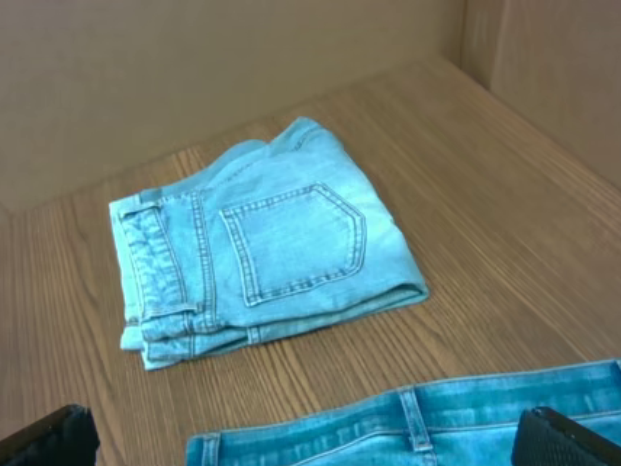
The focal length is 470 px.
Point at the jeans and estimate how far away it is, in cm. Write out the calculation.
Position in the image: (261, 251)
Endpoints: (121, 273), (382, 204)
Apparent size = sqrt((382 - 121)^2 + (273 - 204)^2) = 270 px
Real size: about 27.3 cm
Distance from the camera = focal length * real size / apparent size = 470 * 27.3 / 270 = 47.5 cm
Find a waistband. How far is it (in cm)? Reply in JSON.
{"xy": [617, 385], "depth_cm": 34.0}
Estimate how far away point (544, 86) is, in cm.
52.0
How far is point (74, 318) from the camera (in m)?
0.476
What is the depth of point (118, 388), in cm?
42.2
